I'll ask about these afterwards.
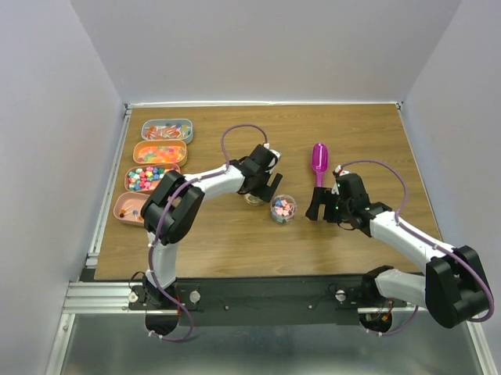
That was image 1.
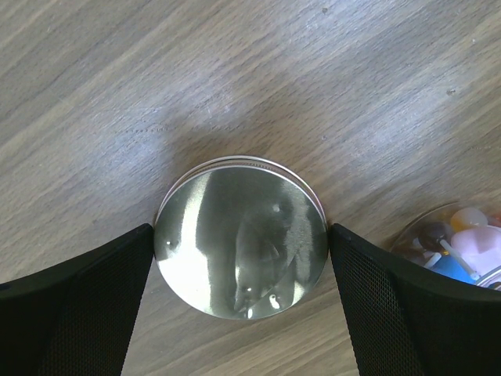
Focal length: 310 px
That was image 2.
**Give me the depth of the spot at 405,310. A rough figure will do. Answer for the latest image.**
0.08 metres from the camera.

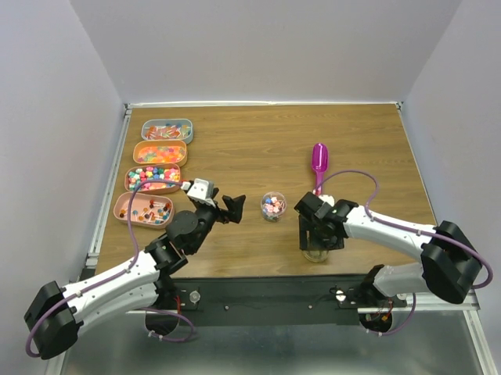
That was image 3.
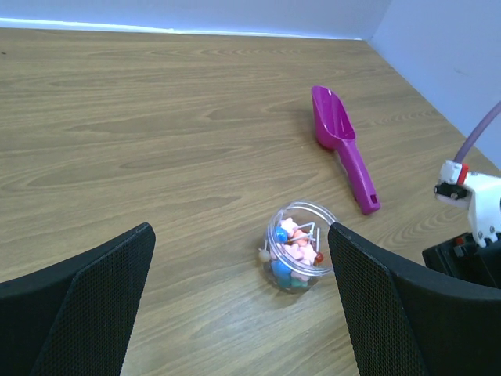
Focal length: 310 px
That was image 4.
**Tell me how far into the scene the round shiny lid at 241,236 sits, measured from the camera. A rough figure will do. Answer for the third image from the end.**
It's 0.14 metres away.

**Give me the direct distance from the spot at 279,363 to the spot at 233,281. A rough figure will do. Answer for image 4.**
I get 0.09 metres.

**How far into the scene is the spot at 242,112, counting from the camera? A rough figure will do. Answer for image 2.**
Roughly 0.13 metres.

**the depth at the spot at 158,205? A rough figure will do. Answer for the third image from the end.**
Looks like 0.15 metres.

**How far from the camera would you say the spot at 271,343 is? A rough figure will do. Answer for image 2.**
About 0.18 metres.

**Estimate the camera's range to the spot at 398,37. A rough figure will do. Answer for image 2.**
About 0.12 metres.

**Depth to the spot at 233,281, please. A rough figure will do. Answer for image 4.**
0.33 metres, roughly.

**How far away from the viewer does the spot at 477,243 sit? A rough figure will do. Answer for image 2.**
0.12 metres, roughly.

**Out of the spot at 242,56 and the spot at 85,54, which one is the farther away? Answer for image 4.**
That would be the spot at 242,56.

